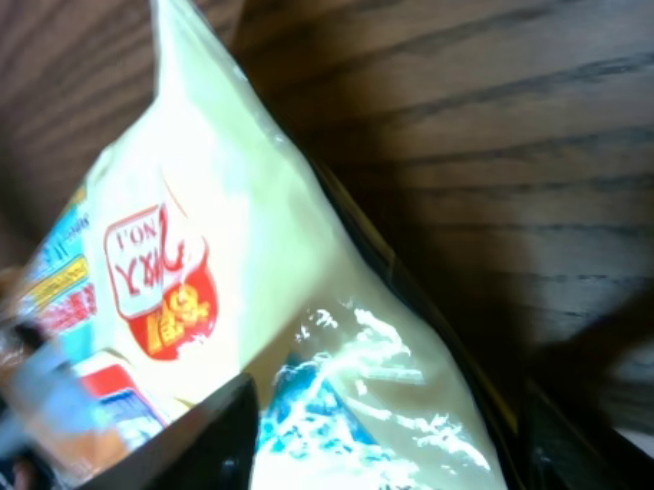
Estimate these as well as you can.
Work out whether, in its camera frame, the gripper shifts up or down to point straight at the packet at (201, 281). Answer: Needs to go up.
how far left-right is the packet at (201, 281) relative to the hand Answer: 3.8 centimeters left to line up with the packet at (201, 281).
